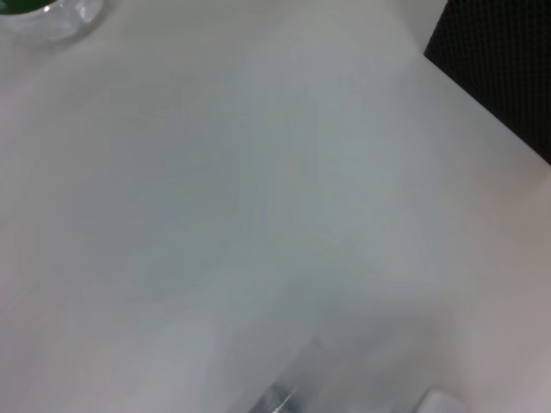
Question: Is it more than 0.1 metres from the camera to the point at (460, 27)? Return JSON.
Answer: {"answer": true}

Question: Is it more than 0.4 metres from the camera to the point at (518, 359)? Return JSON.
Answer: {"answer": false}

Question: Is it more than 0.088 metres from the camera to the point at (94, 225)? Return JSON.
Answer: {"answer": true}

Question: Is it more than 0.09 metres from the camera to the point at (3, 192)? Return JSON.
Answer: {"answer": true}

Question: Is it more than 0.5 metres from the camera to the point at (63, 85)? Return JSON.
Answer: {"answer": false}

